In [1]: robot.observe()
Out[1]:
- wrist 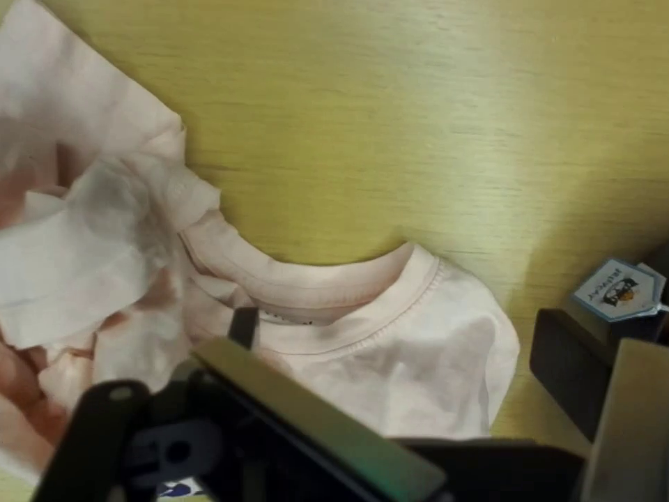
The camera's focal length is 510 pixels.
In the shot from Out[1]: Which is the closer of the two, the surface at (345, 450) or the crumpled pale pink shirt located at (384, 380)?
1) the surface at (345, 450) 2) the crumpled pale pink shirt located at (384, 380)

1

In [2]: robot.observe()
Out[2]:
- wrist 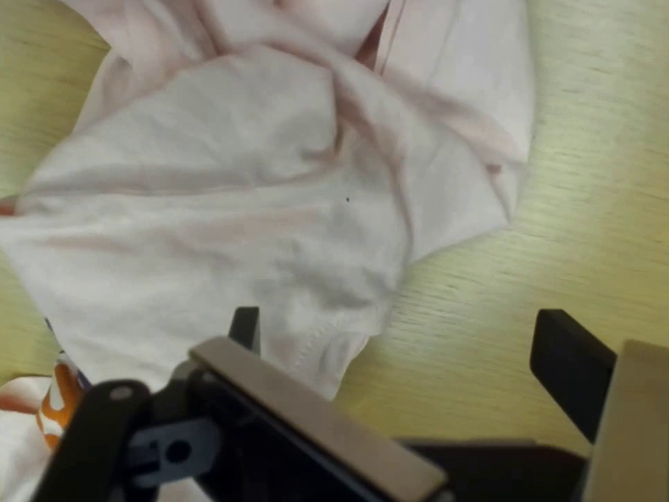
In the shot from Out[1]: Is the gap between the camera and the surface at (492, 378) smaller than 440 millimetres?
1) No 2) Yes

2

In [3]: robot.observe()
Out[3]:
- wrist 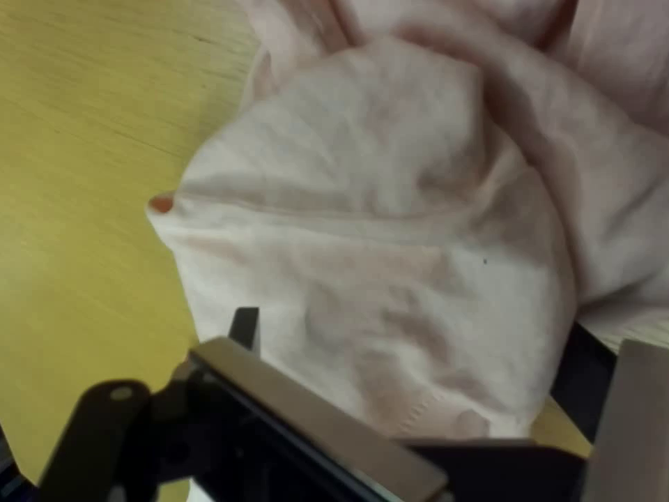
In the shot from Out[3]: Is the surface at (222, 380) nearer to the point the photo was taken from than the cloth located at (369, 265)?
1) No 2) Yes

2

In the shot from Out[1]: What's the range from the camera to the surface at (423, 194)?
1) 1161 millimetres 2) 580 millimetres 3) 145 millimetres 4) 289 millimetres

4

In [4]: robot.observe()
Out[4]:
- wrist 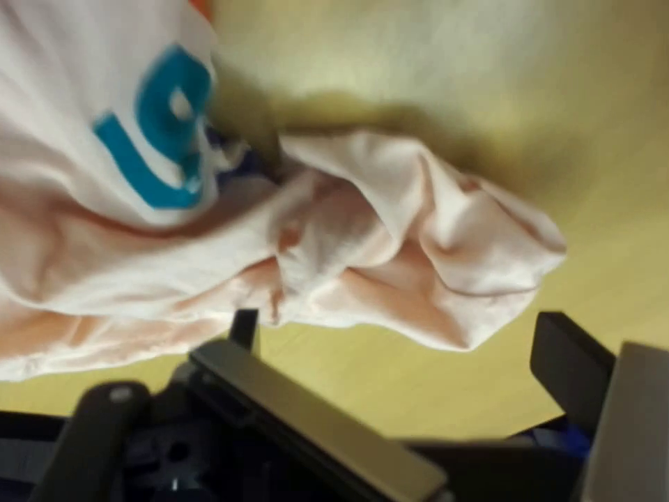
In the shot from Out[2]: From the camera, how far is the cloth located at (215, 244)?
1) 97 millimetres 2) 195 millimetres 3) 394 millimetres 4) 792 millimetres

2

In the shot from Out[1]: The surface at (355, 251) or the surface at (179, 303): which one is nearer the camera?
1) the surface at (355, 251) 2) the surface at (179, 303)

2

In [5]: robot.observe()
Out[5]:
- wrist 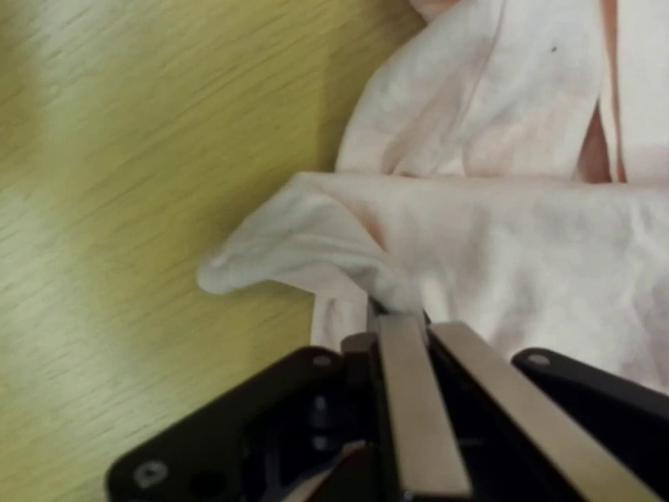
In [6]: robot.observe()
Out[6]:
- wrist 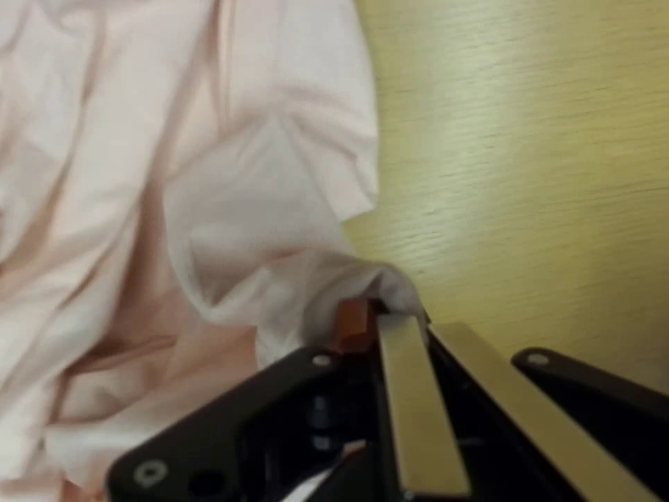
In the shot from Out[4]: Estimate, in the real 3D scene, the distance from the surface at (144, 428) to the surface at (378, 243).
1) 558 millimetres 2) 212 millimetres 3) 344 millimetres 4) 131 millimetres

4

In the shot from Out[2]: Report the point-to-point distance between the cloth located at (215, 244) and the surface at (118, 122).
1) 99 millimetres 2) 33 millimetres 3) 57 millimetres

3

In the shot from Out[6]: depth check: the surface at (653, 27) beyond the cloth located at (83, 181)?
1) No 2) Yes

2

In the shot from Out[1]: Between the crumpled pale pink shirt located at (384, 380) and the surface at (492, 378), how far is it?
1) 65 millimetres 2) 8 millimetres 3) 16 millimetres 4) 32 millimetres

1

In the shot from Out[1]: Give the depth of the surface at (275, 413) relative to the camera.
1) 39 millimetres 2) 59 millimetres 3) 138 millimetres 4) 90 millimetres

4

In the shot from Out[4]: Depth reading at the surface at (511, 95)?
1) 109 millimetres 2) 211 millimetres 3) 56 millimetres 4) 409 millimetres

2

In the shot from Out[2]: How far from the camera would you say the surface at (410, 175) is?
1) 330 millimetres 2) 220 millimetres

2

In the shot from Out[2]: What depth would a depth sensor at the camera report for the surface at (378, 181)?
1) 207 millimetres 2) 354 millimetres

1

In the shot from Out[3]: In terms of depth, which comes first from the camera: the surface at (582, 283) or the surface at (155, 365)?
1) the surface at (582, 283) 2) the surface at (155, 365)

1

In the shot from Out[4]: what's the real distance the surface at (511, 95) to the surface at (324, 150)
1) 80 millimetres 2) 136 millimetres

1

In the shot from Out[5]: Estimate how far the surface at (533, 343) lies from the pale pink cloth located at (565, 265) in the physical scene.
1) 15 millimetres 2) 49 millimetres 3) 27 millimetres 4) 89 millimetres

3

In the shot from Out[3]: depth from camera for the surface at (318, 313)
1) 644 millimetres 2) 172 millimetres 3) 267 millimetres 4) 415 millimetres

2

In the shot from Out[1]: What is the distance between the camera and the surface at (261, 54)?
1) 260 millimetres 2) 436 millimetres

1

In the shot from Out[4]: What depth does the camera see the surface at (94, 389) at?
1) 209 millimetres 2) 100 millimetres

2

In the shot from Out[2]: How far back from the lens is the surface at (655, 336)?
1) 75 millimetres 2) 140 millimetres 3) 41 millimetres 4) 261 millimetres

4

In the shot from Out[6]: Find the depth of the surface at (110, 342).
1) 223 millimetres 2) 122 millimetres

1

